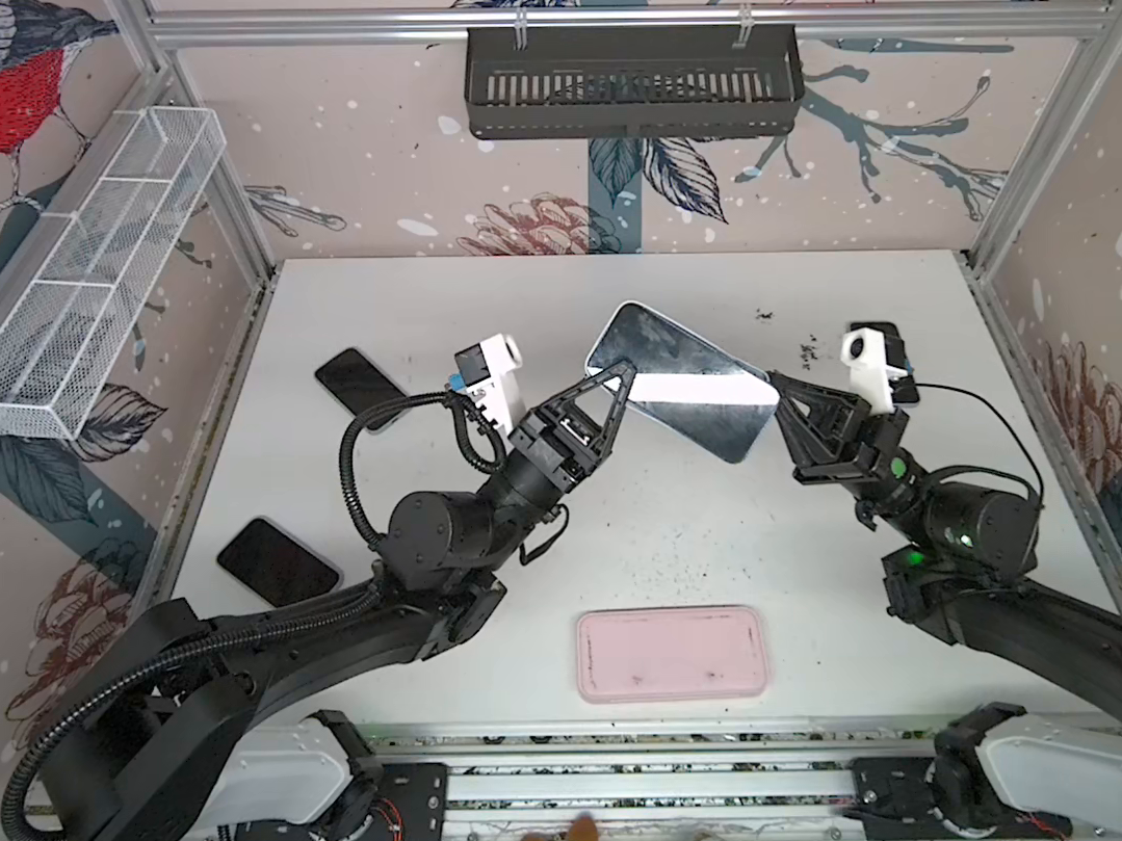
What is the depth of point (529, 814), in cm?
74.6
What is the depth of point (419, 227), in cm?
124.8
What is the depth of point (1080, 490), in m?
1.029
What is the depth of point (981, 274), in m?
1.288
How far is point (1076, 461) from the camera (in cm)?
105.6
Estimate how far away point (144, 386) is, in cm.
97.7
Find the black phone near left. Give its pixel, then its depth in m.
(253, 548), 0.932 m
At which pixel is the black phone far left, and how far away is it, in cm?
(351, 377), 107.2 cm
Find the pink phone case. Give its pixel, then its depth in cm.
(650, 652), 81.8 cm
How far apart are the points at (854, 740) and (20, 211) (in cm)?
103.6
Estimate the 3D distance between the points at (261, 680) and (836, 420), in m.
0.462
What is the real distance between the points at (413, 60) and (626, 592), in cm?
75.0
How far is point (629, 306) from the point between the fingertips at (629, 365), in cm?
4.8
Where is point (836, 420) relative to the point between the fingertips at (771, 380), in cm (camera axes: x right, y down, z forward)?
5.5, 3.3, 0.1
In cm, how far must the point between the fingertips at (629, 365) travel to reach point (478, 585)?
21.6
